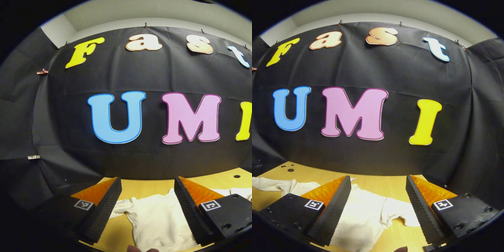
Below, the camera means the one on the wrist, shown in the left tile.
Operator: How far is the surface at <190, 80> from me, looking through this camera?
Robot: The camera is 20.2 in from the surface at <190, 80>.
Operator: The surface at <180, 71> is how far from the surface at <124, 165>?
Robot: They're about 29.5 in apart.
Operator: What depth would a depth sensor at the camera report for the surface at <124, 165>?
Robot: Roughly 27.0 in.
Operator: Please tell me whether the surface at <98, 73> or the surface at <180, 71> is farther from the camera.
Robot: That's the surface at <98, 73>.
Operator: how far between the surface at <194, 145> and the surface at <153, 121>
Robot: About 11.6 in, straight-line.
